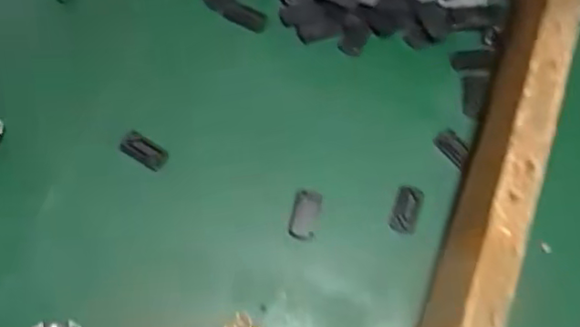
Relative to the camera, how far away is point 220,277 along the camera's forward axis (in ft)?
1.76

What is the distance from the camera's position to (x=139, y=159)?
56.7 cm

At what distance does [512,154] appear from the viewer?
0.53m

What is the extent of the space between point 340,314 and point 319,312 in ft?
0.06

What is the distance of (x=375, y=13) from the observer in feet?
2.23

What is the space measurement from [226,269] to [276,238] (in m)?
0.06

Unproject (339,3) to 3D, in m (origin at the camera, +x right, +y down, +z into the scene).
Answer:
(0.047, -0.171, 0.674)

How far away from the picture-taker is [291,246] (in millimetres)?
557

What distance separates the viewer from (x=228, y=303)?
0.53 m

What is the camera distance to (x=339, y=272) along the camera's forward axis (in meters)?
0.55

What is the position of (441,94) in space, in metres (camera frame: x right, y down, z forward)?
(0.149, -0.068, 0.653)

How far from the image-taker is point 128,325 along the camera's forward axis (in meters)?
0.50

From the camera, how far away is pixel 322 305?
1.773 ft

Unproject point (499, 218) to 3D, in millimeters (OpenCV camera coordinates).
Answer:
(160, 46, 504)

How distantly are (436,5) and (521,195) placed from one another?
0.28 metres
